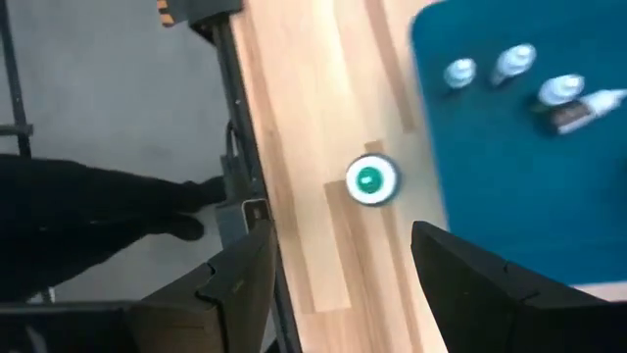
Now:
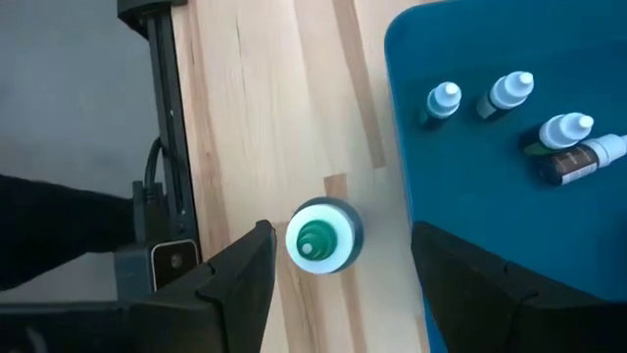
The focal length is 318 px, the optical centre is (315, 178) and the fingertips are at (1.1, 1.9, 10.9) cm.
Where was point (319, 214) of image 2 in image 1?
[370, 163]
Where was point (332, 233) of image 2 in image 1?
[380, 177]
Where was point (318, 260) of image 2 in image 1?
[371, 192]
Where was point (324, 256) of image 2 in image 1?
[375, 189]
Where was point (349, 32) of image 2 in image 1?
[378, 23]
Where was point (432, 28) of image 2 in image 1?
[446, 19]
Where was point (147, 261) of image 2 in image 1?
[240, 212]
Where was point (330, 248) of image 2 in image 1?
[379, 185]
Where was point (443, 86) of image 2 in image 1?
[456, 63]
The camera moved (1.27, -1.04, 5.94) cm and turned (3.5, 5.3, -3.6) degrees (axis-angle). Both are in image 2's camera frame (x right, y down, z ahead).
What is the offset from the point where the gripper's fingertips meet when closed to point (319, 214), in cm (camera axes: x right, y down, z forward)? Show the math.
Same point in image 1: (370, 163)
Lens distortion: small
Corrected for the turn = (370, 163) rotated by (-3.5, -5.3, 3.6) degrees = (340, 185)
Parallax in y = 185 − 214 = -29 px
Pixels from centre = 185 − 178 = 7 px
Depth = (focal length × move down − pixels from centre × move ahead) ÷ parallax = (318 × (-1.04) − 7 × 5.94) ÷ (-29) = (-330.72 − 41.58) ÷ (-29) = -372.3 ÷ (-29) = 12.8 cm
Right of the camera = (x − centre x) × depth ÷ focal length = (319 − 315) × 12.8 ÷ 318 = 0.2 cm
Down from the camera = (y − centre y) × depth ÷ focal length = (214 − 178) × 12.8 ÷ 318 = 1.4 cm
Offset = (right, down, depth) − fingertips = (0.2, 1.4, 12.8) − (1.1, 1.9, 10.9) = (-0.9, -0.5, 1.9) cm
Between the fingers? no
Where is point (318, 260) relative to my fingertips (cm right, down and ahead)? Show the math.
Same point in image 1: (371, 192)
Lens distortion: small
Corrected for the turn = (371, 192) rotated by (-3.5, -5.3, 3.6) degrees = (340, 214)
Parallax in y = 214 − 260 = -46 px
Pixels from centre = 214 − 178 = 36 px
Depth = (focal length × move down − pixels from centre × move ahead) ÷ parallax = (318 × (-1.04) − 36 × 5.94) ÷ (-46) = (-330.72 − 213.84) ÷ (-46) = -544.56 ÷ (-46) = 11.8 cm
Right of the camera = (x − centre x) × depth ÷ focal length = (318 − 315) × 11.8 ÷ 318 = 0.1 cm
Down from the camera = (y − centre y) × depth ÷ focal length = (260 − 178) × 11.8 ÷ 318 = 3.0 cm
Offset = (right, down, depth) − fingertips = (0.1, 3.0, 11.8) − (1.1, 1.9, 10.9) = (-1.0, 1.1, 0.9) cm
Between the fingers? maybe
